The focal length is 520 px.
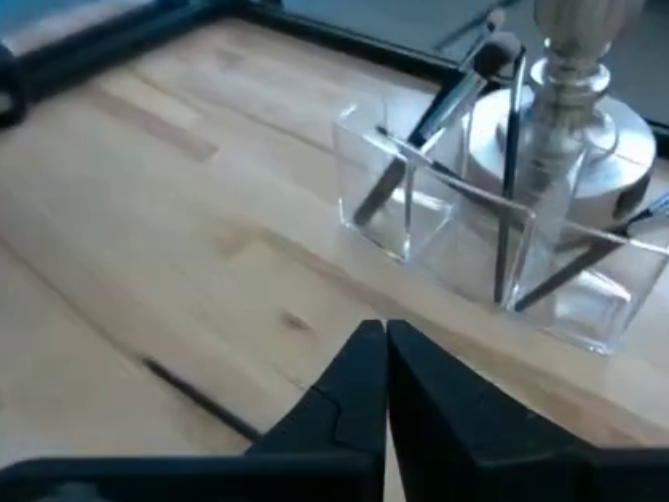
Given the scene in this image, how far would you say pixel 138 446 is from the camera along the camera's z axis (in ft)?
0.838

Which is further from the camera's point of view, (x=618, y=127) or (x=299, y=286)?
(x=618, y=127)

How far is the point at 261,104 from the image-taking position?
472 millimetres

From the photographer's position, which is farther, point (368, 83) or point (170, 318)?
point (368, 83)

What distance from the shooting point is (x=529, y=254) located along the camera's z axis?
0.912 ft

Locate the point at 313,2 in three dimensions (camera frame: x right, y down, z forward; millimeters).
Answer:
(-109, -1315, 2756)

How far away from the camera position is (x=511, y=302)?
0.293 metres

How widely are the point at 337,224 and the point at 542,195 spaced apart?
13.3cm

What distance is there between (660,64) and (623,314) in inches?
91.80

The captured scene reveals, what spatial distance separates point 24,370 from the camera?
0.290m

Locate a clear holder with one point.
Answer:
(506, 239)

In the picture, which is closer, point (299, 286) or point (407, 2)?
point (299, 286)

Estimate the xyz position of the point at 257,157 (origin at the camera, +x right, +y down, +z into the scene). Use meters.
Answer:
(-0.061, -0.074, 0.416)

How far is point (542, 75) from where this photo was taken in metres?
0.318

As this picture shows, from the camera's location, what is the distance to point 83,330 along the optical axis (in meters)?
0.308

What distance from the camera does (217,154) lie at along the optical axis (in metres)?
0.422

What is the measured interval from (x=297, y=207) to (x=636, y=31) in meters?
2.600

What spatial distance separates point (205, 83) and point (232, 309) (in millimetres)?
282
